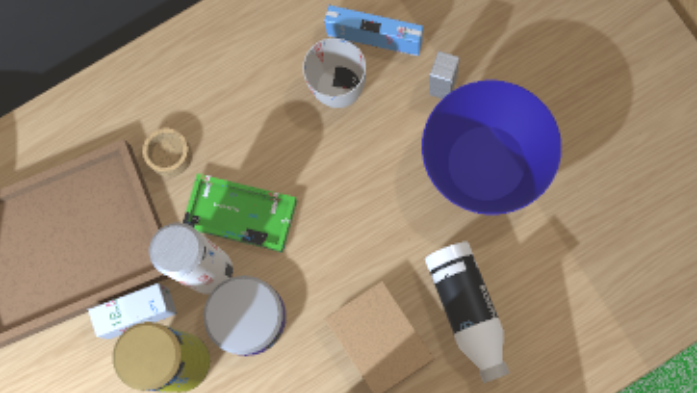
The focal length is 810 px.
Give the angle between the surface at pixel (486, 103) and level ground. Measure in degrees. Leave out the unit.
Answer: 63
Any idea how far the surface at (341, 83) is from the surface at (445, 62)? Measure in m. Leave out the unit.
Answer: 0.13
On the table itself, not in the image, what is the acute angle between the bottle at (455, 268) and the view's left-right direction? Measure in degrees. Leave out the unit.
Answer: 70
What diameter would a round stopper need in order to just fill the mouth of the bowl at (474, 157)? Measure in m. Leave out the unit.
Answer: 0.14
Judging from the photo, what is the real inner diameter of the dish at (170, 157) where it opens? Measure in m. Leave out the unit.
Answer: 0.04
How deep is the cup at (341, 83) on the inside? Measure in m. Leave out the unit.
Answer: 0.06
